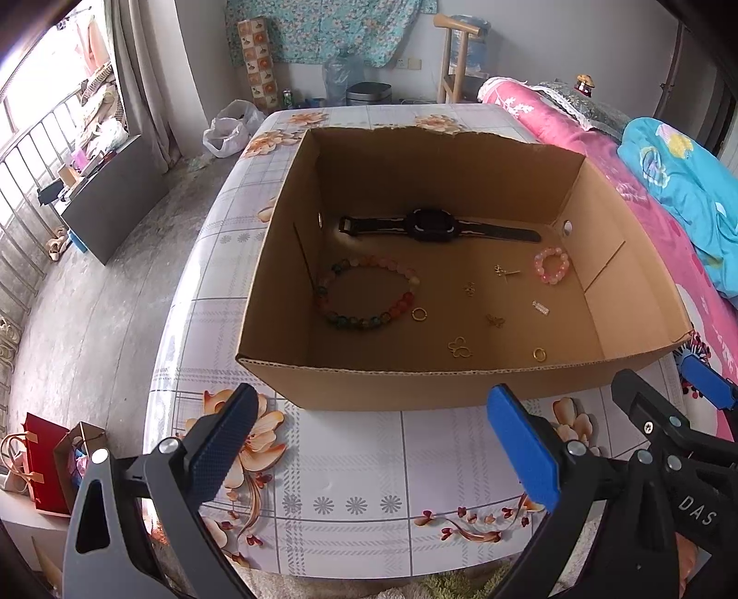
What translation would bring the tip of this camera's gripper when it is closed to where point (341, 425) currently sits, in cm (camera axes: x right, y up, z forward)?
(-2.1, -5.2, 7.1)

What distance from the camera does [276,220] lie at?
0.15 metres

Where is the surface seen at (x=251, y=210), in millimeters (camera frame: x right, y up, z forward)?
(-150, 128, 325)

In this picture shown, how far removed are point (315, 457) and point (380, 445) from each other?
0.05m

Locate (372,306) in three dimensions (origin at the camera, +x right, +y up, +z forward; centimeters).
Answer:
(0.3, 0.3, 24.7)

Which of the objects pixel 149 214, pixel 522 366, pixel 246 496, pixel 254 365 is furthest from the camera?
pixel 149 214

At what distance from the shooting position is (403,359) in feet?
0.73

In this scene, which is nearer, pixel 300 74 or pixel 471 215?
pixel 471 215

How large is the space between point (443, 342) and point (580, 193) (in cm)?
23.6

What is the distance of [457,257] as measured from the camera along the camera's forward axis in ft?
0.90

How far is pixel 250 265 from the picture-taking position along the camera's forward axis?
27.9 cm

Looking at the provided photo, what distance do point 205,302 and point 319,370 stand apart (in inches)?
8.19

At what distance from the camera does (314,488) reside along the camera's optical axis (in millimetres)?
177

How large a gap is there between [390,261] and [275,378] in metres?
0.17

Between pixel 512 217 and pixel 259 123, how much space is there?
156.6 centimetres

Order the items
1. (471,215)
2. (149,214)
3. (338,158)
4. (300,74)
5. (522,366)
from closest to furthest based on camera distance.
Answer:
(522,366) < (338,158) < (471,215) < (149,214) < (300,74)

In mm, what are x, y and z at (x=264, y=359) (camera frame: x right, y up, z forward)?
(-54, -25, 138)

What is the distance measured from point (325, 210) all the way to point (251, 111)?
63.52 inches

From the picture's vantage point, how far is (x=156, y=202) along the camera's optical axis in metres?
1.12

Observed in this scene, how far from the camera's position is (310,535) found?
0.16 metres

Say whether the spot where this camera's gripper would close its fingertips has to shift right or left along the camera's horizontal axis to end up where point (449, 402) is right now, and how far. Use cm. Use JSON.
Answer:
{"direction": "right", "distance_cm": 5.4}

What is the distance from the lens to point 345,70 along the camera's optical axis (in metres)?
1.28

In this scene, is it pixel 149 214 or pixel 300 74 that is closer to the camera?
pixel 149 214

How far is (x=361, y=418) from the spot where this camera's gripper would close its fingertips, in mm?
87

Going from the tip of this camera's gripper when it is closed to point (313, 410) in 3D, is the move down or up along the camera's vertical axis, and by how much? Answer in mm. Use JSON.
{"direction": "down", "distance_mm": 42}

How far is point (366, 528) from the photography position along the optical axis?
0.16 meters

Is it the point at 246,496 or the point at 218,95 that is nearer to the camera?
the point at 246,496
